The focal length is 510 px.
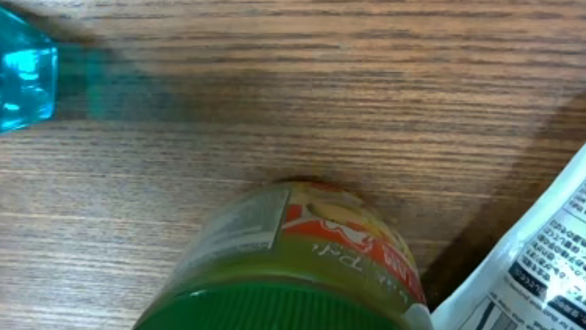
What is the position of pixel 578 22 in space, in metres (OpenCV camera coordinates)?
(0.069, -0.035, 0.129)

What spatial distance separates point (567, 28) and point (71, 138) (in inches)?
5.46

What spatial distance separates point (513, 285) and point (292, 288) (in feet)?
0.247

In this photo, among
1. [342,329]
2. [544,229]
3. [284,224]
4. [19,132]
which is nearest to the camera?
[342,329]

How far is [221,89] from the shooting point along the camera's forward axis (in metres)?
0.142

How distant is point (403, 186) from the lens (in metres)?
0.144

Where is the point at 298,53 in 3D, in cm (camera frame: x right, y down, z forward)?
(0.1, -3.0, 13.7)

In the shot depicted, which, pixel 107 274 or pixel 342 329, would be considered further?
pixel 107 274

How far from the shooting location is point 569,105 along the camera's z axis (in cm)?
13.4

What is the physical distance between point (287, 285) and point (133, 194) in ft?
0.278

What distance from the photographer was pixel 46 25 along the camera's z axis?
0.465ft

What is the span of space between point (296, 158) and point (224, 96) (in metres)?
0.027

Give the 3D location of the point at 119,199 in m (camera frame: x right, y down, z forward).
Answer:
(-0.054, 0.011, 0.154)

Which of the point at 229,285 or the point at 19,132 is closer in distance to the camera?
the point at 229,285

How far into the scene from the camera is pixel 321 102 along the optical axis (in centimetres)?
14.0

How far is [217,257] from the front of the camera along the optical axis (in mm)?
98

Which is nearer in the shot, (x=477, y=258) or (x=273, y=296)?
(x=273, y=296)

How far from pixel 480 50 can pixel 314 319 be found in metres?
0.088

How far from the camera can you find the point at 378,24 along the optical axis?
13.3 centimetres

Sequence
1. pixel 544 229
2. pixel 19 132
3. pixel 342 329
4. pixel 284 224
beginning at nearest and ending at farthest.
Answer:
pixel 342 329, pixel 284 224, pixel 544 229, pixel 19 132

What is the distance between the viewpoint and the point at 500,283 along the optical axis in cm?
13.6

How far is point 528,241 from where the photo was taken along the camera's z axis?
0.134 m

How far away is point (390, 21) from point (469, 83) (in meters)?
0.026
